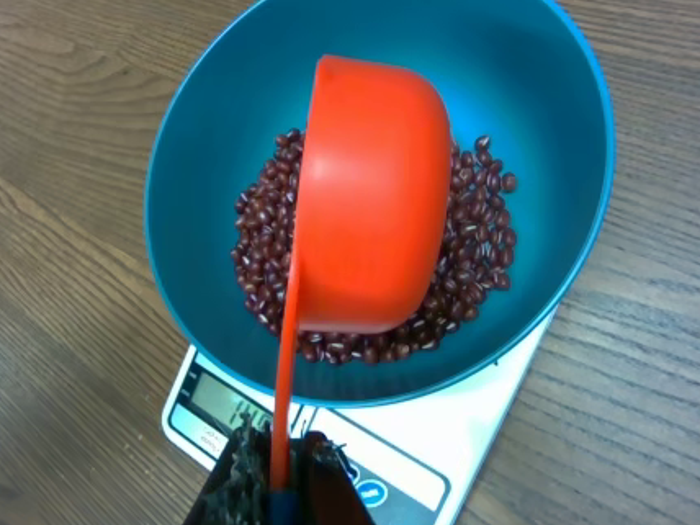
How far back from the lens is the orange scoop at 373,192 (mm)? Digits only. 111
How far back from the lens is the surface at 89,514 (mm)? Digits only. 296
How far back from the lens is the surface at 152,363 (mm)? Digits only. 307
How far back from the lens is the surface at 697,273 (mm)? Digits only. 238
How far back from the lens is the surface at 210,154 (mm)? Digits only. 236
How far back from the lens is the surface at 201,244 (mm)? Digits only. 230
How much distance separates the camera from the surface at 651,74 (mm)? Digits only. 265
